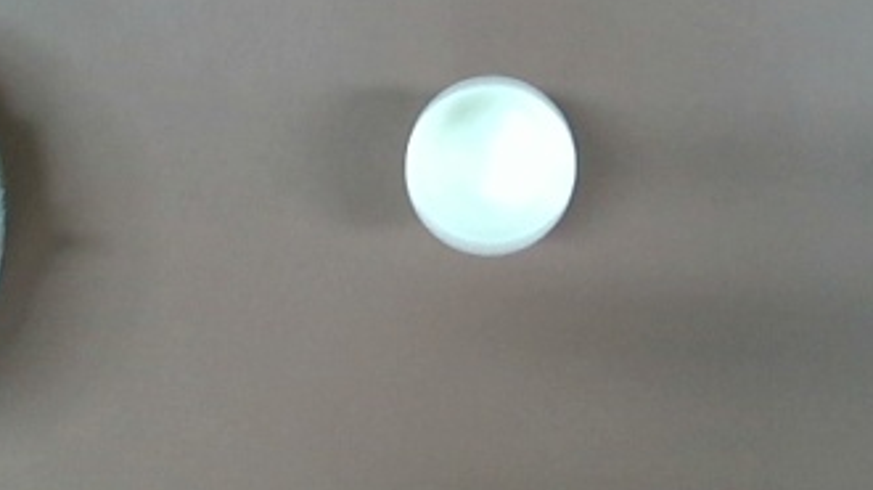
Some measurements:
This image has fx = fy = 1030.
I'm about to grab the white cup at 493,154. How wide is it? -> 7.6 centimetres
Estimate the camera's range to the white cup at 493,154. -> 46.5 centimetres
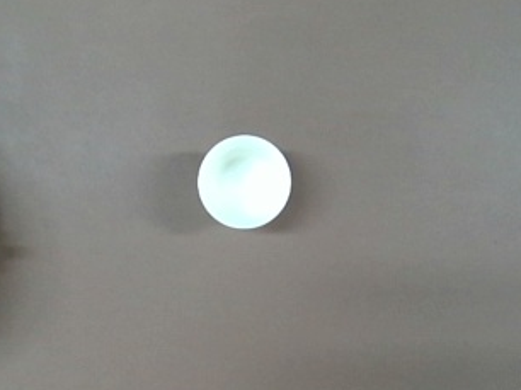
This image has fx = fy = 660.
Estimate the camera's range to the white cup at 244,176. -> 54.6 centimetres
